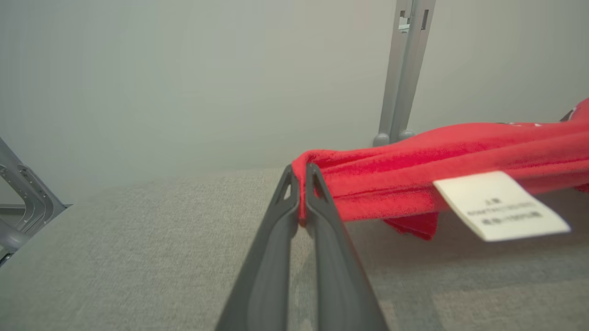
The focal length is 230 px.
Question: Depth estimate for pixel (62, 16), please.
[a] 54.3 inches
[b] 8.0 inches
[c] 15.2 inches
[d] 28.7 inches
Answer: [c]

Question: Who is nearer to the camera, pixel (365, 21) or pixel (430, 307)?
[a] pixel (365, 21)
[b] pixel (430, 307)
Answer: [b]

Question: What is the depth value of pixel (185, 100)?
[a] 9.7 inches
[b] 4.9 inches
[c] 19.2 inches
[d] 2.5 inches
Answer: [c]

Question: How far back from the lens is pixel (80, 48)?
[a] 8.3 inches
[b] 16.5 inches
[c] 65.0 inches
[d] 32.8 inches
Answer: [b]

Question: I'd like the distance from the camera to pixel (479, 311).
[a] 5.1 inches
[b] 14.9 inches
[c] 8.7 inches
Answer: [a]

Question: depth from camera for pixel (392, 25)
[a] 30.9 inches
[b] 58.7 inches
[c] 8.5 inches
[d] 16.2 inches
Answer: [d]

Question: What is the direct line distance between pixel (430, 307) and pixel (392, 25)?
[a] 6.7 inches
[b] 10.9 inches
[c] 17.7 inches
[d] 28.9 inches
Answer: [c]

